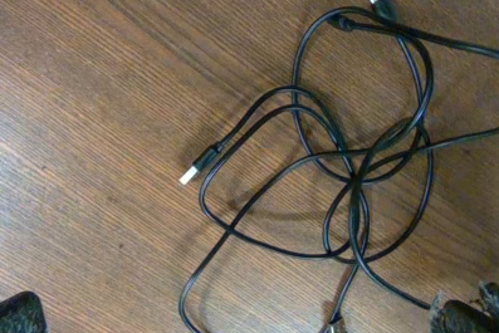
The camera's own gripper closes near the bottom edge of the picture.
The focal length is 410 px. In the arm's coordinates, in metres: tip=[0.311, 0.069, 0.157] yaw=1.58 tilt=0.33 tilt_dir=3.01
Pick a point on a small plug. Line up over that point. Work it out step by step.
Small plug: at (208, 155)
Going straight down, the gripper lands at: (235, 193)
Error right in the image ≈ -0.017 m
Error up in the image ≈ 0.024 m
Image right, in the arm's axes = (cos(yaw), sin(yaw)) = (cos(1.58), sin(1.58)) = (-0.009, 1.000)
Image up, in the arm's axes = (-sin(yaw), cos(yaw)) = (-1.000, -0.009)
Move = error right × image right + error up × image up = -0.017 × (-0.009, 1.000) + 0.024 × (-1.000, -0.009) = (-0.024, -0.017) m
New position = tip + move = (0.311, 0.069) + (-0.024, -0.017) = (0.287, 0.052) m
Length of the move = √((-0.024)² + (-0.017)²) = 0.029 m
Lined up before the move (within 0.02 m)? 0.029 ≥ 0.02, so no
